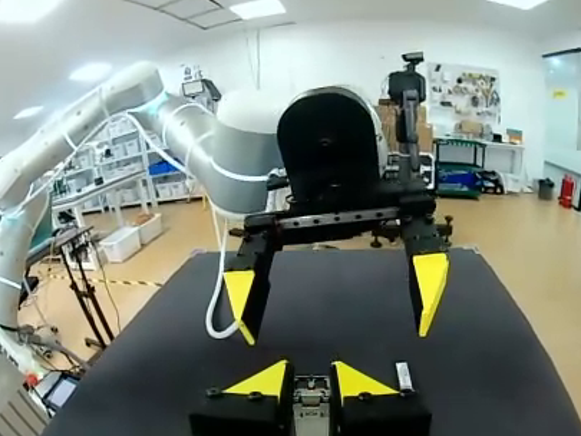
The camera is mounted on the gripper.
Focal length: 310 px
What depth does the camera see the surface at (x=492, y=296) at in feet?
1.4 ft
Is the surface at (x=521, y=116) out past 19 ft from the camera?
No
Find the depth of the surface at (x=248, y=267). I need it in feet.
0.6 ft
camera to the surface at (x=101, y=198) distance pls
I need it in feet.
15.9 ft
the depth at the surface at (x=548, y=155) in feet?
11.3 ft
